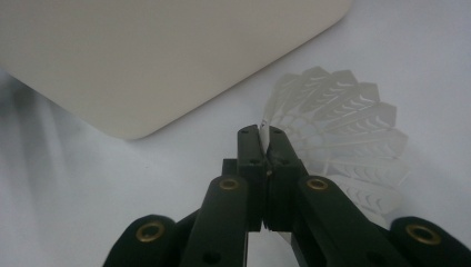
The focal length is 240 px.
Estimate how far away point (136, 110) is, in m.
0.162
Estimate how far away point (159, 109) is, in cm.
17.2
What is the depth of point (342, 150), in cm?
16.0
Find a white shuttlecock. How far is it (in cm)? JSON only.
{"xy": [336, 120], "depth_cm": 16.2}
